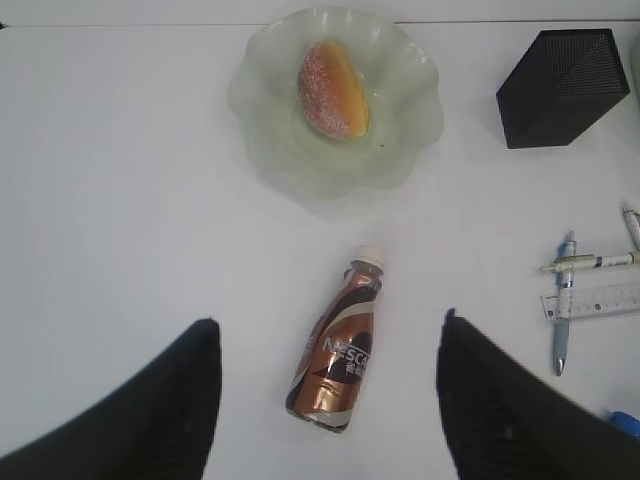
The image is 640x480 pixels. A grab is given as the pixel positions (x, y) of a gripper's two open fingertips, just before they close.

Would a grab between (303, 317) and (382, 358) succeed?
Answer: Yes

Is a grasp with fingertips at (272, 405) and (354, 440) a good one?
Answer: No

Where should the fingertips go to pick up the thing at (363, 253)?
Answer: [[305, 316], [383, 345]]

